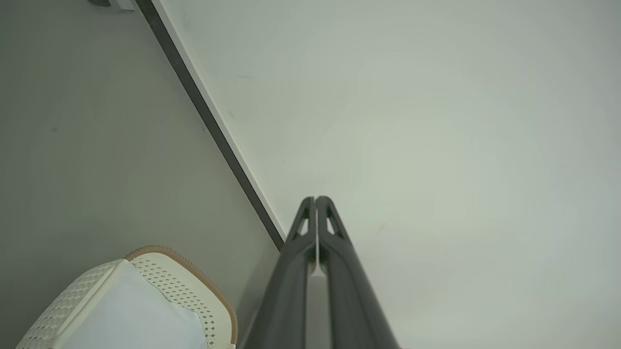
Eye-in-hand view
Tell me the distance from the camera to the surface at <550, 296>. Reply in plain English. Roughly 92.0 cm.
What is the distance between the camera and the white wall at <436, 145>? Reply in plain English. It's about 68.6 cm away.
I'd like to know the distance between the surface at <514, 289> and the white wall at <436, 145>. Reply in plain English. Around 75.2 cm, point to point.
How far away from the viewer does the surface at <451, 229> sit? Reply in plain English. 82.7 cm.
What's the depth of the surface at <514, 289> in this frame? Reply in plain English. I'd estimate 92.7 cm.
